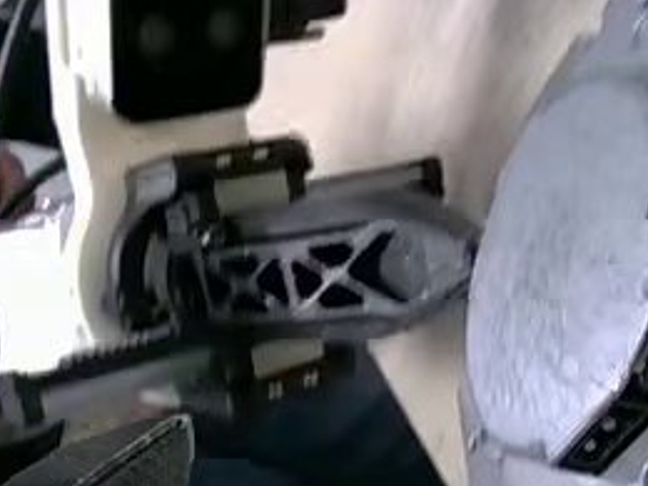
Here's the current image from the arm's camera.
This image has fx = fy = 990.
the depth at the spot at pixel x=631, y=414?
124 millimeters

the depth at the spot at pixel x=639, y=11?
155 millimeters

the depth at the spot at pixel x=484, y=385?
161 millimeters

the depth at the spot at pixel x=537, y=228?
154 millimeters

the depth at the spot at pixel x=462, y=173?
281 millimeters

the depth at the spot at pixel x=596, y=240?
136 millimeters

